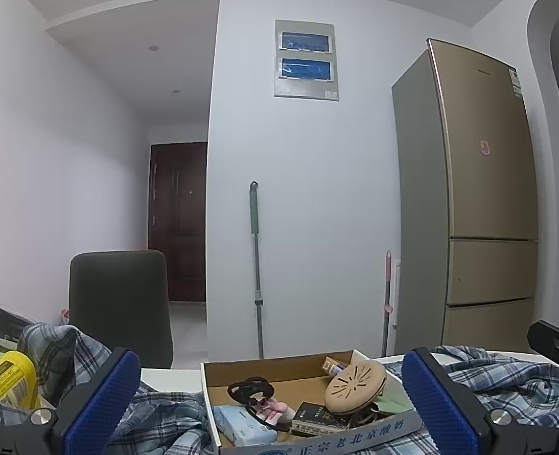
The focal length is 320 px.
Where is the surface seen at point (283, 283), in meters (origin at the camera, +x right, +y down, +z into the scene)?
(0.021, 0.264, 1.465)

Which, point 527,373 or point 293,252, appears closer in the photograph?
point 527,373

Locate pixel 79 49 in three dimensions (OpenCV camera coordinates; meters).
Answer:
(-1.556, -1.470, 1.832)

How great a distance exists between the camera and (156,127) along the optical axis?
13.243 feet

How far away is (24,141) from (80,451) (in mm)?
2200

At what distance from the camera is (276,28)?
1495 mm

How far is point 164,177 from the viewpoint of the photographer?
406.6cm

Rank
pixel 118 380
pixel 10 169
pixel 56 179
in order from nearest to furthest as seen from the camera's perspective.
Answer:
pixel 118 380 < pixel 10 169 < pixel 56 179

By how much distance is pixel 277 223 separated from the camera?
147.5 centimetres

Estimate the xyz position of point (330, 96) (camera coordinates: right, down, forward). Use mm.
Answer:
(264, -677, 1509)

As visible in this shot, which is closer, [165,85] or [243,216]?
[243,216]

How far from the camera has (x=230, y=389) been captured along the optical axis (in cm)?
30.9

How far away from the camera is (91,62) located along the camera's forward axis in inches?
82.74

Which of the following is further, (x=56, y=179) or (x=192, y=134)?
(x=192, y=134)

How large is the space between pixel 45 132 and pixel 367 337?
2450 millimetres

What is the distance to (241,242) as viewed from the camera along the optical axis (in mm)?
1460

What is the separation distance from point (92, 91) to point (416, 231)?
2.79 metres

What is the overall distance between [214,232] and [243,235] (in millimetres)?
136

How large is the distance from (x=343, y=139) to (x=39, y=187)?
1.97m

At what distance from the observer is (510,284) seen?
3.336 feet

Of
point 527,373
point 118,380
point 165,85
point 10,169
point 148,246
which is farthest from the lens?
point 148,246

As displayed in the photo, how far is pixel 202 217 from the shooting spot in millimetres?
4029

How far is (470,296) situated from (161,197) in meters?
3.88
